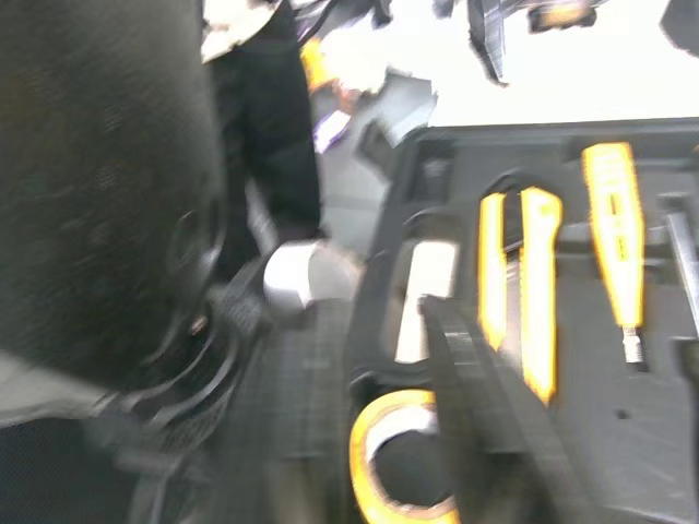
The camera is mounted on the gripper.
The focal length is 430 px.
(1) Along the viewing direction, how far away is the spot at (674,341)? Give it in cm.
Solution: 15.6 cm
(2) How far is the spot at (475,228) located from the spot at (674,341)? Give it in cm.
Solution: 8.8 cm
(3) How far back from the lens is the spot at (616,33)? Give it in cm.
Solution: 27.4 cm
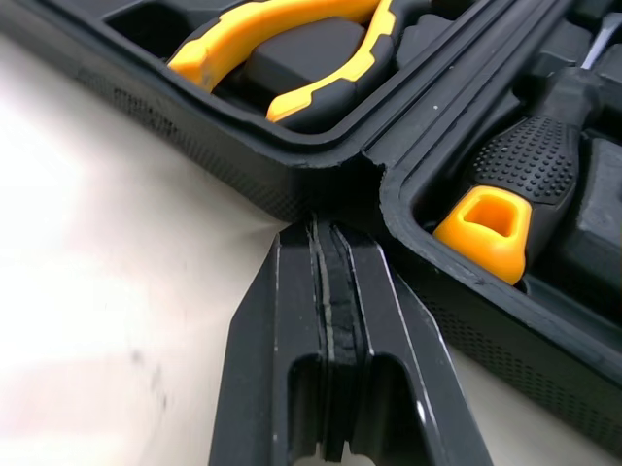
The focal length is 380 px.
(4) Along the viewing direction, how far away is the spot at (522,119)? Give it in cm.
Solution: 10.6 cm
(5) How far is the spot at (522,119) located from the spot at (412,193)? Give it in cm.
Solution: 5.4 cm
(6) How far back from the lens is the spot at (548,361)? Give it in cm.
Solution: 6.5 cm
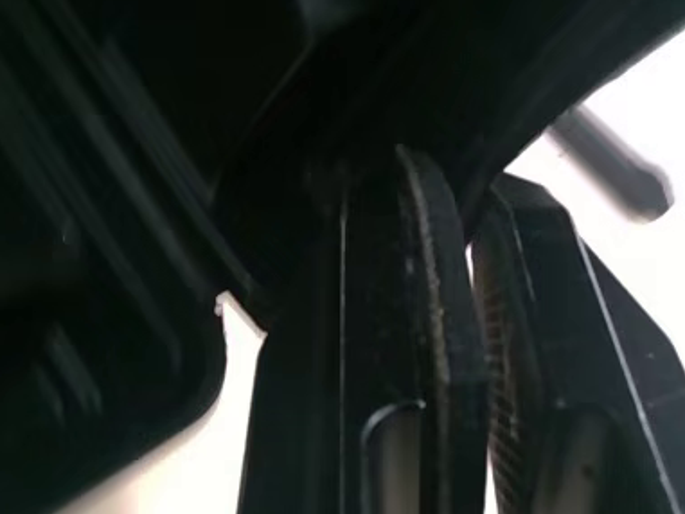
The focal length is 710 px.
(7) Along the viewing direction, how far away is the spot at (297,74)? Give it in cm.
Solution: 8.7 cm
(8) How far is the spot at (335,15) located from the spot at (297,74)? Give it in cm.
Solution: 0.9 cm
(9) How far back from the lens is the spot at (65,209)? Give it in cm.
Solution: 11.6 cm
